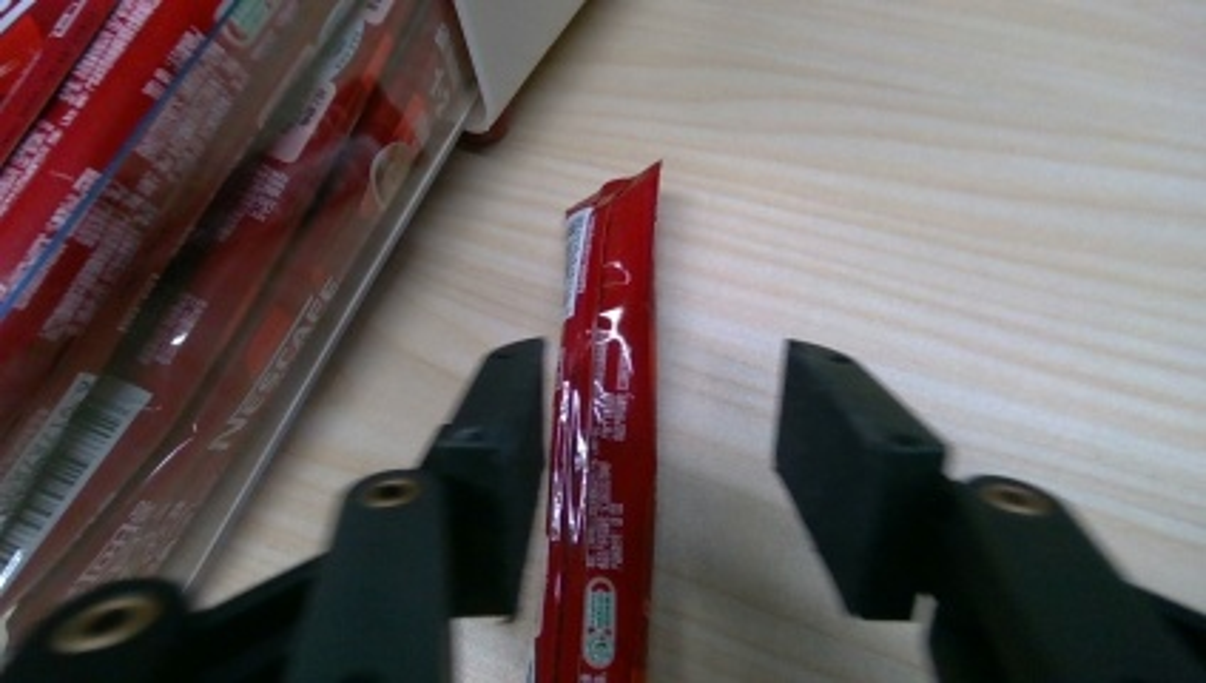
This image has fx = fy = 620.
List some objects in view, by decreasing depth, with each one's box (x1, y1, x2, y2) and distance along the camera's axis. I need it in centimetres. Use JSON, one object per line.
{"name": "red snack stick packet", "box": [532, 165, 660, 683], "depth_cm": 12.0}
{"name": "red snack stick packet", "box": [11, 11, 452, 632], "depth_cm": 10.5}
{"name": "red snack stick packet", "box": [0, 0, 412, 600], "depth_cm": 9.8}
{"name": "clear plastic box", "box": [0, 0, 478, 637], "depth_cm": 9.5}
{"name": "red snack stick packet", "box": [0, 0, 327, 415], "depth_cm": 8.0}

